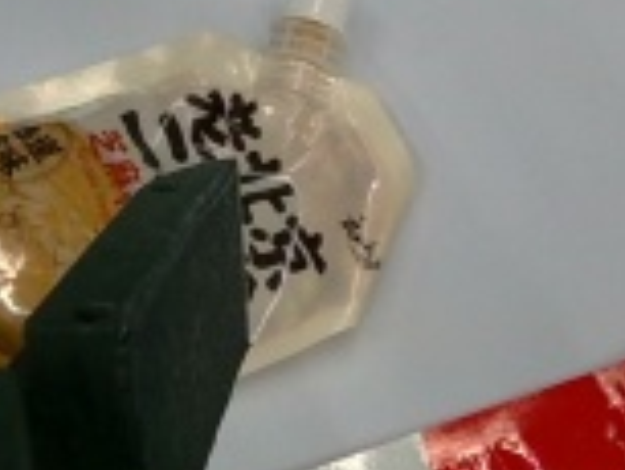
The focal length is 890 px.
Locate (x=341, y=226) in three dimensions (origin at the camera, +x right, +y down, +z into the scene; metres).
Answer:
(0.008, -0.002, 0.228)

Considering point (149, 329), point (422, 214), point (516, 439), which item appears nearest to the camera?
point (149, 329)

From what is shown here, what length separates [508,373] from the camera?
0.23 meters

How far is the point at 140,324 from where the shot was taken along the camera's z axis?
76 millimetres

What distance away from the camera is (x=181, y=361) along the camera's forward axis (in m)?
0.09

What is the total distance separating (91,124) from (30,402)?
0.533 feet

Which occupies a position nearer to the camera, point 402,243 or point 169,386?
point 169,386

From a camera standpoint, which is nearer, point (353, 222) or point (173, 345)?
point (173, 345)

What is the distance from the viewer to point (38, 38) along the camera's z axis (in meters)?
0.25

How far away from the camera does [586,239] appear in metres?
0.24

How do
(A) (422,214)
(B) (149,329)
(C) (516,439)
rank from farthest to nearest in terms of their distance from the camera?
1. (A) (422,214)
2. (C) (516,439)
3. (B) (149,329)

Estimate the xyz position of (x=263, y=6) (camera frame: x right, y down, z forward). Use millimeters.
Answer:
(-14, -68, 263)

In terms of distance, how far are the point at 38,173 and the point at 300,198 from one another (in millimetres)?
63

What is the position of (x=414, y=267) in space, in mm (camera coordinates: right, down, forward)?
(28, 8, 235)

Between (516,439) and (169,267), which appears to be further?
(516,439)

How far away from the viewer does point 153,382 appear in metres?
0.08

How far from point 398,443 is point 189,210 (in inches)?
5.41

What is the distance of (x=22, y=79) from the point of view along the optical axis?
0.25 metres

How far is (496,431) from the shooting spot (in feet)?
0.71

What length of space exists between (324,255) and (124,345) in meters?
0.15

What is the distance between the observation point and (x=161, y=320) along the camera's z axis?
8.1cm

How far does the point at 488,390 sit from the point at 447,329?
0.061ft

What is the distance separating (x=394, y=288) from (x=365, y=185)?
0.03 meters
